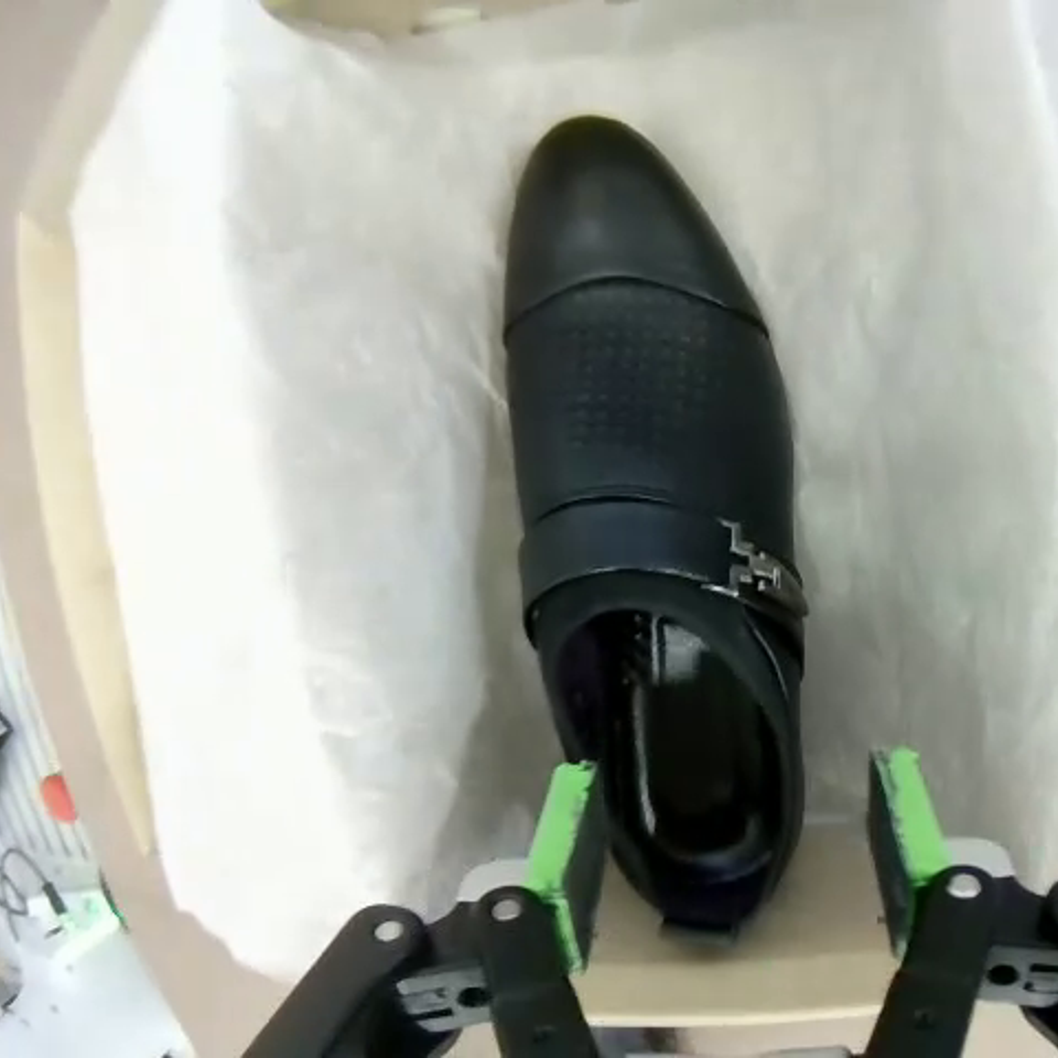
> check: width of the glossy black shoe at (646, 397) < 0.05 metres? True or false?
false
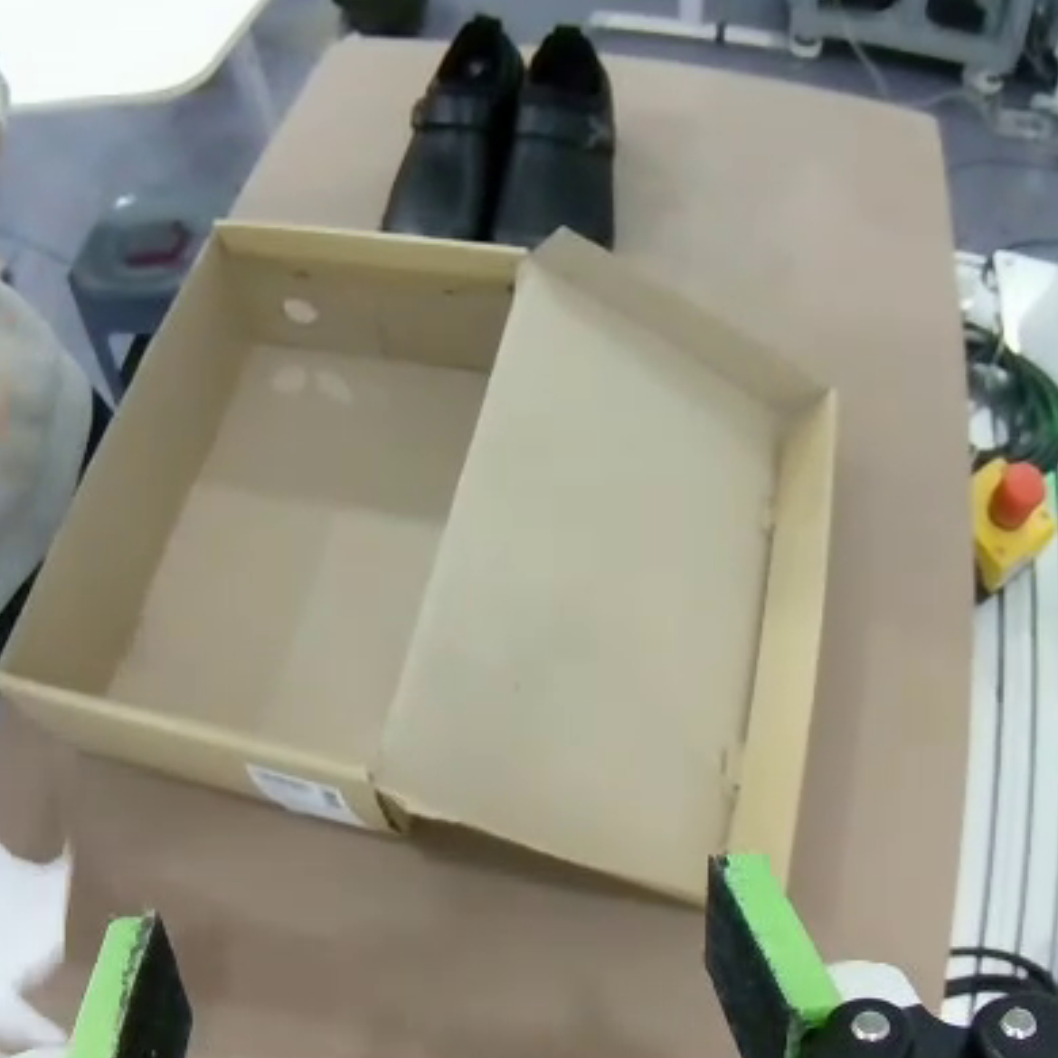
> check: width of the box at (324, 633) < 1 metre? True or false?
true
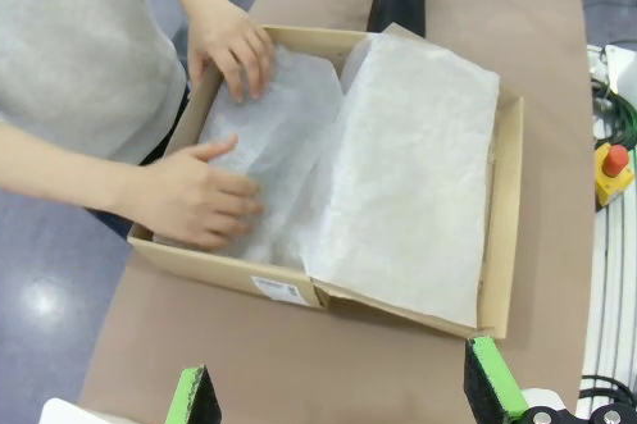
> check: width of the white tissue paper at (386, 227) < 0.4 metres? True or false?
true
